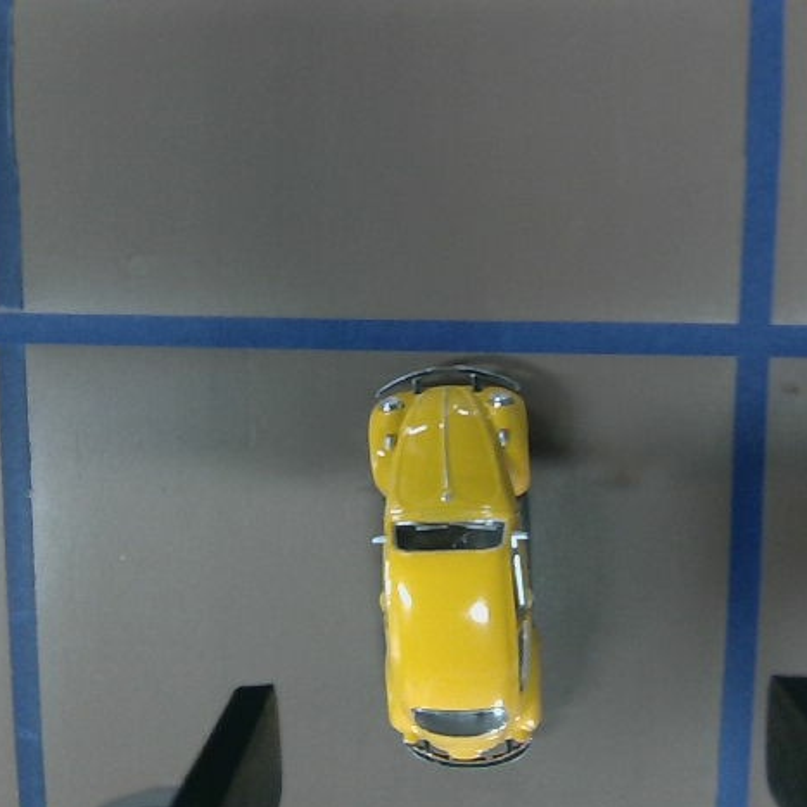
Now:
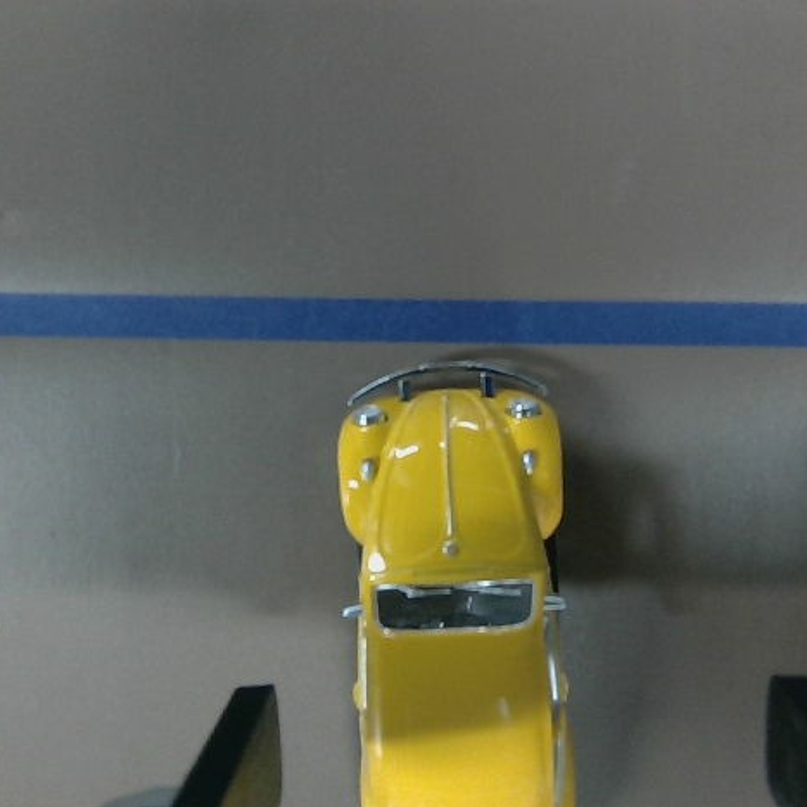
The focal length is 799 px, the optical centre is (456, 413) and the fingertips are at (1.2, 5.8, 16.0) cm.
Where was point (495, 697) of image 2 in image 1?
[477, 599]
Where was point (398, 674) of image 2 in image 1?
[411, 584]
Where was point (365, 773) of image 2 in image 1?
[388, 662]
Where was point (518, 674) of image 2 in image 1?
[493, 584]
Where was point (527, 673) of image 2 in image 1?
[500, 583]
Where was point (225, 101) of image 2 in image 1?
[288, 178]
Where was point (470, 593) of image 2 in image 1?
[461, 528]
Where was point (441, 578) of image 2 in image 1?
[440, 517]
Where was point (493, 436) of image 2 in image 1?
[478, 419]
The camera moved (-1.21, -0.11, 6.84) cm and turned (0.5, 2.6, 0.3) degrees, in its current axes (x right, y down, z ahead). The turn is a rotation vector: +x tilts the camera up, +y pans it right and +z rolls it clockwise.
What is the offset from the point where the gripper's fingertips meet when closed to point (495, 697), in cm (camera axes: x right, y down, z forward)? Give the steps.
Match in image 1: (477, 599)
Lens distortion: small
With the camera's turn undone = (477, 599) rotated by (-0.5, -2.6, -0.3) degrees = (442, 606)
Parallax in y = 606 - 697 = -91 px
Pixels from centre = 606 - 413 = 193 px
Depth = (focal length × move down - pixels from centre × move ahead) / parallax = (799 × (-0.11) - 193 × 6.84) / (-91) = (-87.89 - 1320.12) / (-91) = -1408.01 / (-91) = 15.5 cm
Right of the camera = (x - centre x) × depth / focal length = (495 - 456) × 15.5 / 799 = 0.8 cm
Down from the camera = (y - centre y) × depth / focal length = (697 - 413) × 15.5 / 799 = 5.5 cm
From the fingertips = (right, down, depth) - fingertips = (0.8, 5.5, 15.5) - (1.2, 5.8, 16.0) = (-0.4, -0.3, -0.5) cm
Is that point where the fingertips would close? yes
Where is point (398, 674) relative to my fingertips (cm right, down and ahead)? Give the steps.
Match in image 1: (411, 584)
Lens distortion: small
With the camera's turn undone = (411, 584) rotated by (-0.5, -2.6, -0.3) degrees = (375, 592)
Parallax in y = 592 - 674 = -82 px
Pixels from centre = 592 - 413 = 179 px
Depth = (focal length × move down - pixels from centre × move ahead) / parallax = (799 × (-0.11) - 179 × 6.84) / (-82) = (-87.89 - 1224.36) / (-82) = -1312.25 / (-82) = 16.0 cm
Right of the camera = (x - centre x) × depth / focal length = (398 - 456) × 16.0 / 799 = -1.2 cm
Down from the camera = (y - centre y) × depth / focal length = (674 - 413) × 16.0 / 799 = 5.2 cm
From the fingertips = (right, down, depth) - fingertips = (-1.2, 5.2, 16.0) - (1.2, 5.8, 16.0) = (-2.4, -0.6, 0.0) cm
Is that point where the fingertips would close? maybe
